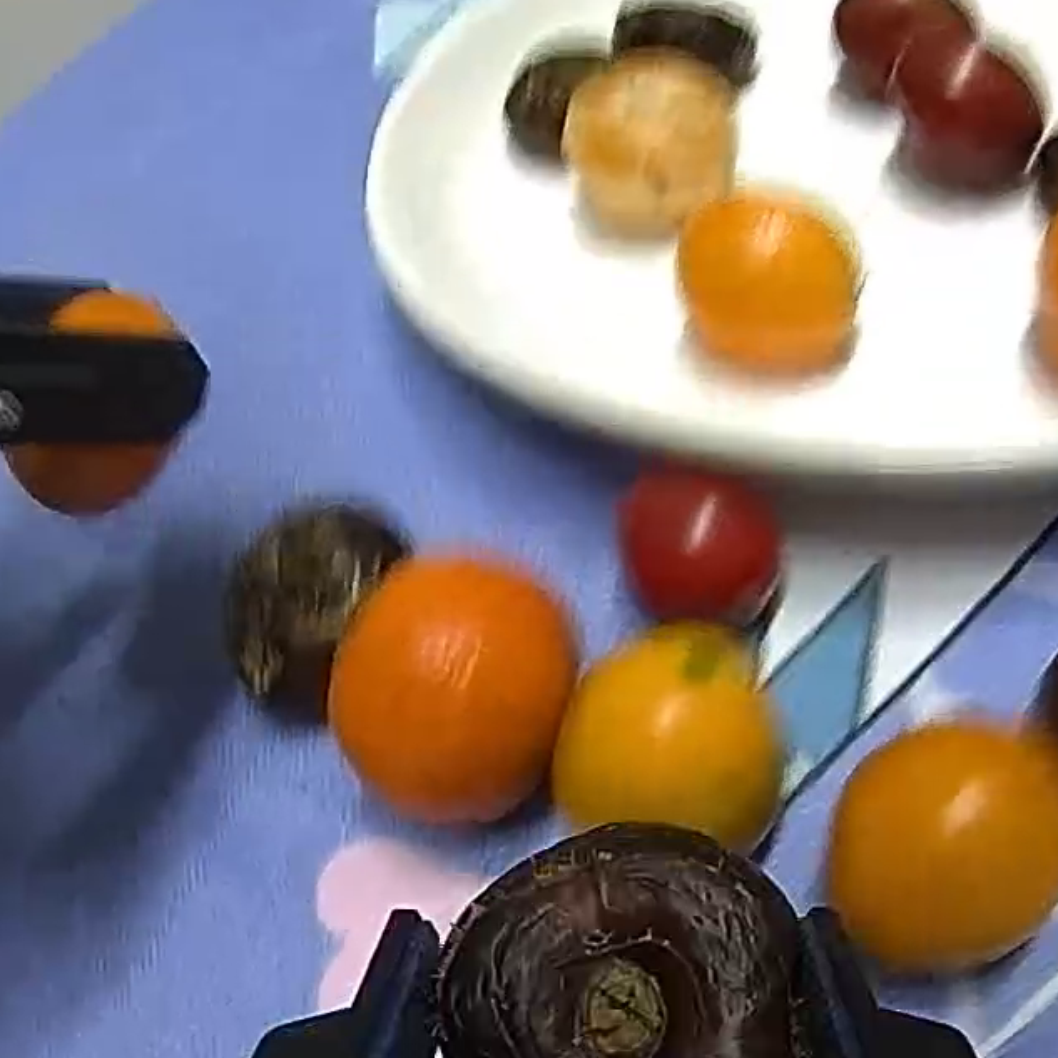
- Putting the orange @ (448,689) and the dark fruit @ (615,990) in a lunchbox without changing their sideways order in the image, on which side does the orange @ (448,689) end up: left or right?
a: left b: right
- a
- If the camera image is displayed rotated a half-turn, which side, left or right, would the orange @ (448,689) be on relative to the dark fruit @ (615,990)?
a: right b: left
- a
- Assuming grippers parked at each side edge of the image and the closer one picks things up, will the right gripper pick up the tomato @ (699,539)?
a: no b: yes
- b
